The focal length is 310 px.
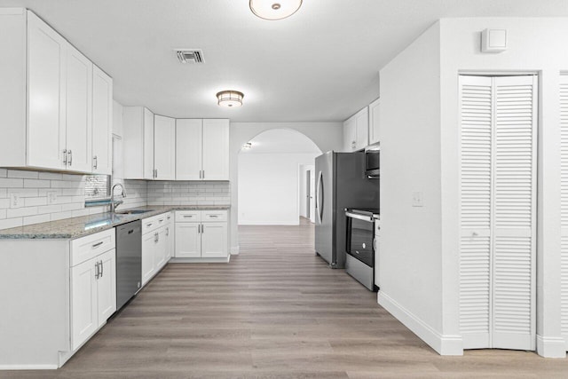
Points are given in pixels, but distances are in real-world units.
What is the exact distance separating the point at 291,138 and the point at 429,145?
5.78m

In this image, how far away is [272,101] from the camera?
420cm

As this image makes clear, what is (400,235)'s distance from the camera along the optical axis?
2723 millimetres

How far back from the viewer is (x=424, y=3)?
201 centimetres

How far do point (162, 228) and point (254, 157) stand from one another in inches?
254

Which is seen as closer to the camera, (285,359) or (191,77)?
(285,359)

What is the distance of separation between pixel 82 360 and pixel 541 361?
3088mm

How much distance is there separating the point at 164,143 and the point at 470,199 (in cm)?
435

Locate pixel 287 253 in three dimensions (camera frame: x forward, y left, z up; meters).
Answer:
(5.68, -0.06, -1.17)

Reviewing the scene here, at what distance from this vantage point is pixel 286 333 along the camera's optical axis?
250 centimetres

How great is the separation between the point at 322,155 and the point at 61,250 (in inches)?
149

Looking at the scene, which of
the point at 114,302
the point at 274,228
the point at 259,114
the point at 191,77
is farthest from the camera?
the point at 274,228

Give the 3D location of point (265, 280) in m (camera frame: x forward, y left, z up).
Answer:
(3.98, 0.23, -1.16)

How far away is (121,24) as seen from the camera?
2230mm

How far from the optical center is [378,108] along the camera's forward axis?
12.8 ft

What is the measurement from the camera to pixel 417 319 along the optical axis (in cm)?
248

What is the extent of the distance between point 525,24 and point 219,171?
418cm

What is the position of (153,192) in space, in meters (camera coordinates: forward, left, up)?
(5.43, 2.29, -0.05)

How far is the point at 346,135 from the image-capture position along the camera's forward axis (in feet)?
17.4

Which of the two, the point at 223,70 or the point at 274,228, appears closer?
the point at 223,70

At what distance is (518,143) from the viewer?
7.22ft

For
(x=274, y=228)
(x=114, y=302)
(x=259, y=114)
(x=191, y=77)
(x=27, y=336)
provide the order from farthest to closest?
(x=274, y=228)
(x=259, y=114)
(x=191, y=77)
(x=114, y=302)
(x=27, y=336)

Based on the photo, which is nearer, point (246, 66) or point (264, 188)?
point (246, 66)
